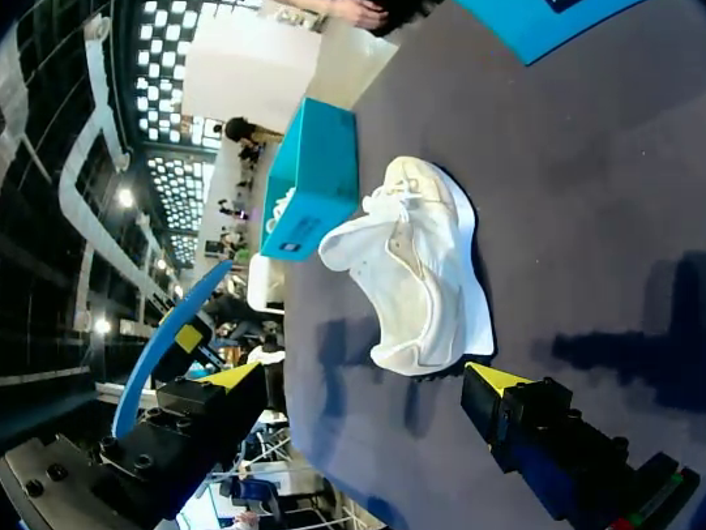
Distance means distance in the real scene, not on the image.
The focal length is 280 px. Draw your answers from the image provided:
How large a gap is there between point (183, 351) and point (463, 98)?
50.7cm

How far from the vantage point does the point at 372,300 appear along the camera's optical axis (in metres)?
0.309

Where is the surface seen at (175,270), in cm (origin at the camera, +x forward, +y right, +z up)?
(695.4, -529.4, -16.3)

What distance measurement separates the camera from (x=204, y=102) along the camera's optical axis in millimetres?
4657

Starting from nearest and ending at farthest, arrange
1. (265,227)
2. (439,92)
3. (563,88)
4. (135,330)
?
(563,88), (439,92), (265,227), (135,330)

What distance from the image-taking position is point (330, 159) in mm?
555

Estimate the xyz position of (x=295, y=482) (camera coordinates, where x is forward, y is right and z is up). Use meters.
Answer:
(2.921, -0.853, -3.057)

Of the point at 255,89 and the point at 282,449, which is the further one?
the point at 255,89

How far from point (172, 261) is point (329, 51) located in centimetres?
694.5

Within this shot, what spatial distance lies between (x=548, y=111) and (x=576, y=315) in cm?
21.2

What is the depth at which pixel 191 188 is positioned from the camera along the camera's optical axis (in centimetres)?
700.5

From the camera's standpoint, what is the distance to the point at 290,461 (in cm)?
317.9

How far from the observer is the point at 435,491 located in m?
0.273

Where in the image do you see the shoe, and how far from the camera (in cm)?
[420,273], 24.3 cm

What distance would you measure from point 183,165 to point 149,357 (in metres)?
8.619

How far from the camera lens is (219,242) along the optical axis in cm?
695.2

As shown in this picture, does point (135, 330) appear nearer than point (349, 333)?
No

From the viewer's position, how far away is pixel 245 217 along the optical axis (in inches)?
278.87
